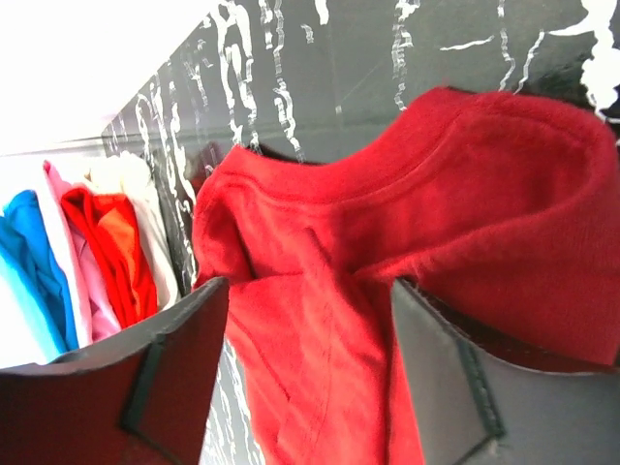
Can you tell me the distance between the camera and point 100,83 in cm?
34.7

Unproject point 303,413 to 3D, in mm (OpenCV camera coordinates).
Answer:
(-6, 103, 220)

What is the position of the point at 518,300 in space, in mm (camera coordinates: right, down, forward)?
(60, 19, 109)

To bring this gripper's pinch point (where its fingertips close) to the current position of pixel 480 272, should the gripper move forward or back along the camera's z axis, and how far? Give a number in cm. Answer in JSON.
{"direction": "back", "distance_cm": 3.4}

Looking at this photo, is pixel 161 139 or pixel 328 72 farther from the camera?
pixel 161 139

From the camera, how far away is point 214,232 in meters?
0.254

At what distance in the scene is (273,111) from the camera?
20.1 cm

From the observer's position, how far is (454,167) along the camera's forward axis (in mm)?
120

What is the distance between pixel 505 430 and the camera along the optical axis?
2.50 inches

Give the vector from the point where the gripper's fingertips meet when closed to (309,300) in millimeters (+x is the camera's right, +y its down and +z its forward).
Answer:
(0, 13, 40)

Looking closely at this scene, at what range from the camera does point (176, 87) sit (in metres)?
0.304

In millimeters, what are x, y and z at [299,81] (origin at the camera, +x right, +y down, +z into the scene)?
(-7, -73, 177)

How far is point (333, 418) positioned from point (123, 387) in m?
0.149

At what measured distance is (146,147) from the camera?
1.369 ft

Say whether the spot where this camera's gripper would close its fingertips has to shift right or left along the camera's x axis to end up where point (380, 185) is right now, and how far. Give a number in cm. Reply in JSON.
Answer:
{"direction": "right", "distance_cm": 2.7}

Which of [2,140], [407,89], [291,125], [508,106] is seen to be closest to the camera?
[508,106]

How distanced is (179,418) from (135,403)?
0.087 ft

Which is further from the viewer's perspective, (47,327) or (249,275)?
(47,327)

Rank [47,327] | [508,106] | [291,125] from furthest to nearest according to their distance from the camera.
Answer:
[47,327]
[291,125]
[508,106]

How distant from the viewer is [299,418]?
22.4 cm

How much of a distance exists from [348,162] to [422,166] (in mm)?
40

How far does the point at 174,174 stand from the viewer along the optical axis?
0.362 m

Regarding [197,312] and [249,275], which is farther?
[249,275]

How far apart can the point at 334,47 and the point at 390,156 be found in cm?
5.4

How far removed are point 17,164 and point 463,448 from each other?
715 millimetres

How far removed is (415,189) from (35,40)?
252 millimetres

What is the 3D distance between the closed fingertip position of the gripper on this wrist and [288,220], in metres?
0.057
